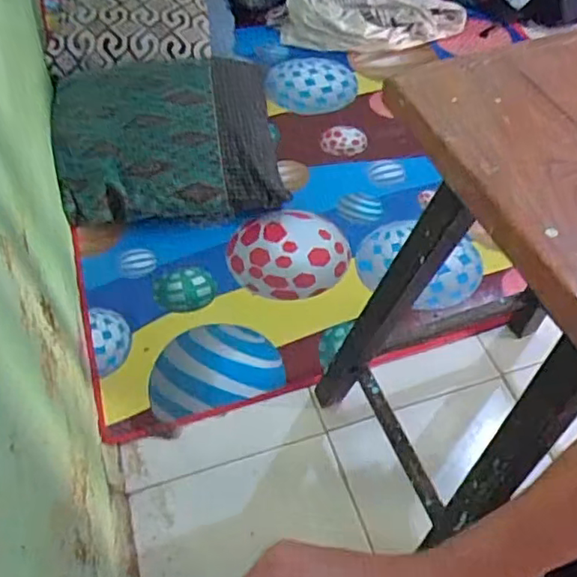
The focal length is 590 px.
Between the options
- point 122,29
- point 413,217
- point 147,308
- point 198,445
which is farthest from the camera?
point 122,29

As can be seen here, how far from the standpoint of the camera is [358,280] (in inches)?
41.23

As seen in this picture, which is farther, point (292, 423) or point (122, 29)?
point (122, 29)

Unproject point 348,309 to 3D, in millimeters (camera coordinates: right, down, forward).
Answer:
(102, 35, 999)

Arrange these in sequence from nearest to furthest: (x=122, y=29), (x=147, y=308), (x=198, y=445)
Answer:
(x=198, y=445) < (x=147, y=308) < (x=122, y=29)

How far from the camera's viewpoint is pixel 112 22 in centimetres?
139.1

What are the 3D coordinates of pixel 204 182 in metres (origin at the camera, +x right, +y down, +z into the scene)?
(-0.155, -0.194, 1.088)

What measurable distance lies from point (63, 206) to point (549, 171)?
886mm

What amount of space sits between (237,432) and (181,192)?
0.458m

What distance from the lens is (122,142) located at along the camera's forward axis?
3.623ft

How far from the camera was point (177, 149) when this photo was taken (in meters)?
1.096

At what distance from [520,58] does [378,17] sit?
105.2 cm

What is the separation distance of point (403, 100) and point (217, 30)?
108.3 centimetres

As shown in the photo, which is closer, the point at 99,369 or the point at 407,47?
the point at 99,369

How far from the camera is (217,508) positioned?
82.2 cm

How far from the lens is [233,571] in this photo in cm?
77.0

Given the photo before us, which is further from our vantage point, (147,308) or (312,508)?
(147,308)

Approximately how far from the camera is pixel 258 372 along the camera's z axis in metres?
0.931

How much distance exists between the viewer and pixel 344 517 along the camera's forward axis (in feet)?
2.726

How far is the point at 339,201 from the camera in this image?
1168mm

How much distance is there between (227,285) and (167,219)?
0.180m

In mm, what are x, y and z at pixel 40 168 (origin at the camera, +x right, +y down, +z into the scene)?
(-433, -209, 1037)

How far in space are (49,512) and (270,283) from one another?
588mm
